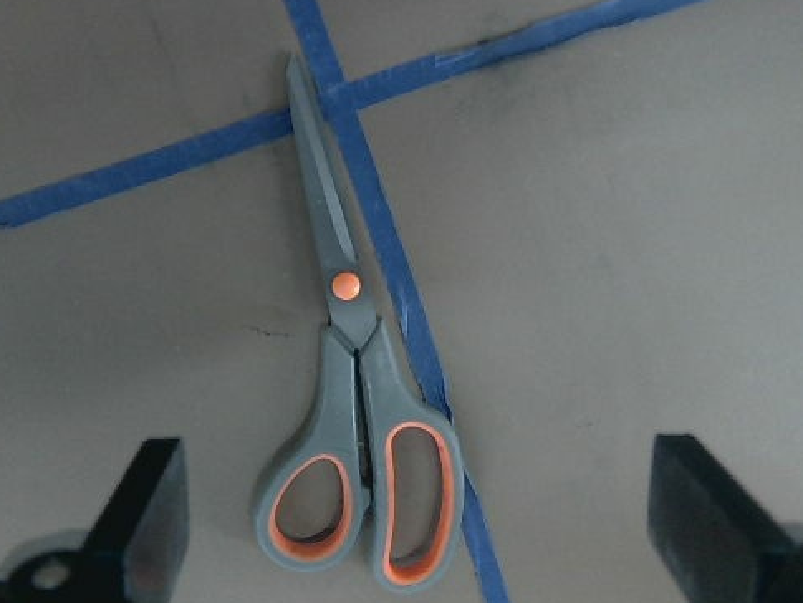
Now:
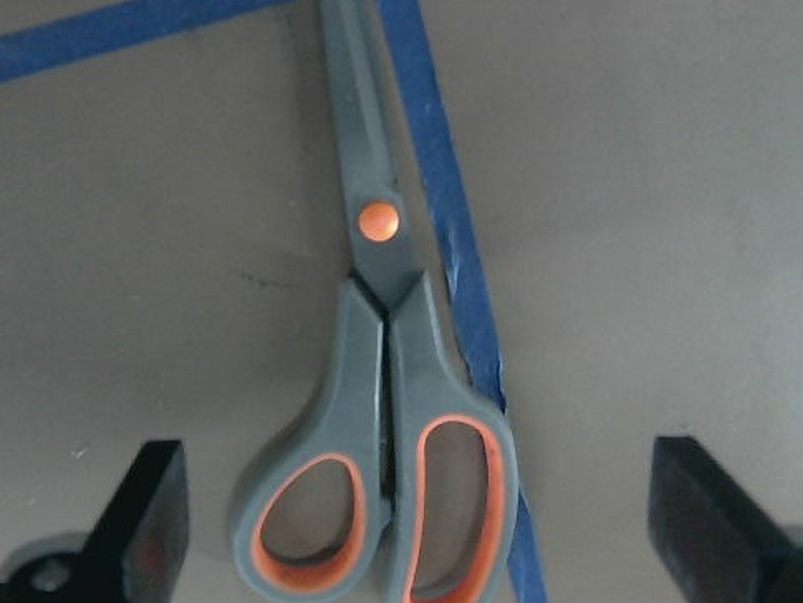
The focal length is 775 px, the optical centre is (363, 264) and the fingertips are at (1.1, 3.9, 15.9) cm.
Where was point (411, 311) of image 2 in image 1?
[374, 348]
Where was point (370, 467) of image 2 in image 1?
[352, 464]
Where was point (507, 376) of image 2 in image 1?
[450, 393]
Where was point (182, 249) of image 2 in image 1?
[209, 312]
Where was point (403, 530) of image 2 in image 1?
[379, 510]
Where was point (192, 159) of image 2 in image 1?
[213, 249]
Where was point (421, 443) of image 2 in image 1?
[388, 443]
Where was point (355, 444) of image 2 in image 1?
[340, 447]
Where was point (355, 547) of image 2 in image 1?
[345, 525]
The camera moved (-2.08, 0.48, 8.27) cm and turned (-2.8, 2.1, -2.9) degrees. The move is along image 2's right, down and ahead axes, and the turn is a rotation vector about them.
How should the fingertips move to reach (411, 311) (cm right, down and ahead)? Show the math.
Match in image 1: (374, 348)
Lens distortion: small
Corrected for the turn = (374, 348) rotated by (2.8, -2.1, 2.9) degrees = (342, 310)
Shift in x = 342 - 411 = -69 px
Pixels from centre = 342 - 363 = -21 px
Depth = (focal length * move right - pixels from centre * move ahead) / shift = (775 * (-2.08) - (-21) * 8.27) / (-69) = (-1612 - (-173.67)) / (-69) = -1438.33 / (-69) = 20.8 cm
Right of the camera = (x - centre x) * depth / focal length = (411 - 363) * 20.8 / 775 = 1.3 cm
Down from the camera = (y - centre y) * depth / focal length = (311 - 264) * 20.8 / 775 = 1.3 cm
Offset = (right, down, depth) - fingertips = (1.3, 1.3, 20.8) - (1.1, 3.9, 15.9) = (0.2, -2.6, 4.9) cm
Between the fingers? no
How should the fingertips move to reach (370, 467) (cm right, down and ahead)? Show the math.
Match in image 1: (352, 464)
Lens distortion: small
Corrected for the turn = (352, 464) rotated by (2.8, -2.1, 2.9) degrees = (315, 423)
Shift in x = 315 - 370 = -55 px
Pixels from centre = 315 - 363 = -48 px
Depth = (focal length * move right - pixels from centre * move ahead) / shift = (775 * (-2.08) - (-48) * 8.27) / (-55) = (-1612 - (-396.96)) / (-55) = -1215.04 / (-55) = 22.1 cm
Right of the camera = (x - centre x) * depth / focal length = (370 - 363) * 22.1 / 775 = 0.2 cm
Down from the camera = (y - centre y) * depth / focal length = (467 - 264) * 22.1 / 775 = 5.8 cm
Offset = (right, down, depth) - fingertips = (0.2, 5.8, 22.1) - (1.1, 3.9, 15.9) = (-0.9, 1.9, 6.2) cm
Between the fingers? no
